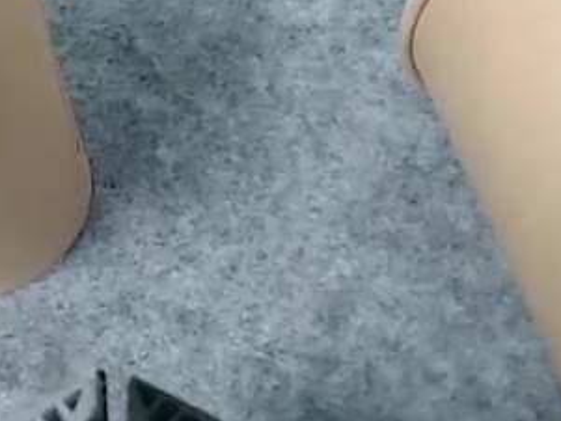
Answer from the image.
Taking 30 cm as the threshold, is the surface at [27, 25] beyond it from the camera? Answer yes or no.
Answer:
No
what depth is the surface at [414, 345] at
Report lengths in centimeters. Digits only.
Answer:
15.5
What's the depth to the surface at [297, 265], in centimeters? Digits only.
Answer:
16.3
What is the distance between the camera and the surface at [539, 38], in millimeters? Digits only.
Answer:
125
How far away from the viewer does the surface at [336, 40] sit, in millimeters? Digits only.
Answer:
182
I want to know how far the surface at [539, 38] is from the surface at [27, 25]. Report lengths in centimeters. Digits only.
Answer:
7.3
